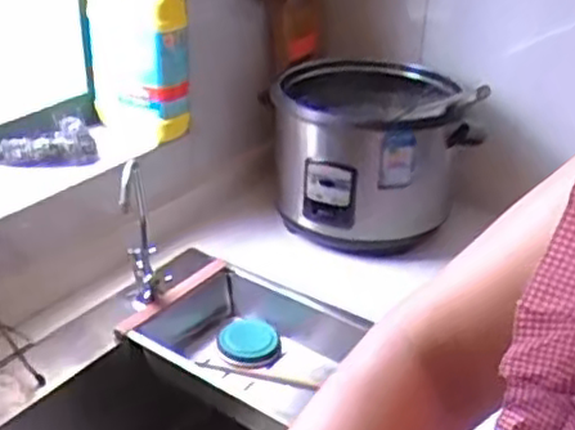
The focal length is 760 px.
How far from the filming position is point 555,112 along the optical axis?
1191mm

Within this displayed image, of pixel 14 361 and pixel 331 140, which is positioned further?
pixel 331 140

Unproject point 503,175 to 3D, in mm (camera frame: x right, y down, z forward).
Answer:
(342, -62, 1212)

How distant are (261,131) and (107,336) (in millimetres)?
462

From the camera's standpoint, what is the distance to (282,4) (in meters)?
1.150

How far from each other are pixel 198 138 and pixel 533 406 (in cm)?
83.1

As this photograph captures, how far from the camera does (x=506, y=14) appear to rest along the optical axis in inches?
42.74

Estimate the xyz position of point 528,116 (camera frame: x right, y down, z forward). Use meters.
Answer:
(0.372, -0.152, 1.182)

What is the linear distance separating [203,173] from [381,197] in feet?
0.976

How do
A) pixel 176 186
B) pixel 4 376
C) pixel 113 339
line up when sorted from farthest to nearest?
pixel 176 186
pixel 113 339
pixel 4 376

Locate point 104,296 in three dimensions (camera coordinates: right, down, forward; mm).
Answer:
(-237, 106, 979)

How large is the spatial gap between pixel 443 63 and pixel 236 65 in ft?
1.003

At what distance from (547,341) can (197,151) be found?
33.65 inches

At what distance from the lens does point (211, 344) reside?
983mm

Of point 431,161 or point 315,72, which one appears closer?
point 431,161

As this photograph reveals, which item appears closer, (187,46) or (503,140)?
(187,46)

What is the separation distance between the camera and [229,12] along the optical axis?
3.569ft

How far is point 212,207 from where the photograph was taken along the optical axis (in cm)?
120.8

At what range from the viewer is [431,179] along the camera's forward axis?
102.0 cm

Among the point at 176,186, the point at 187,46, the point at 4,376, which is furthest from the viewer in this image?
the point at 176,186

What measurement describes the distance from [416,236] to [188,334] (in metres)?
0.343

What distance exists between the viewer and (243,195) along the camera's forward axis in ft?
4.085

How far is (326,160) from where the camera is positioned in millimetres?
1017
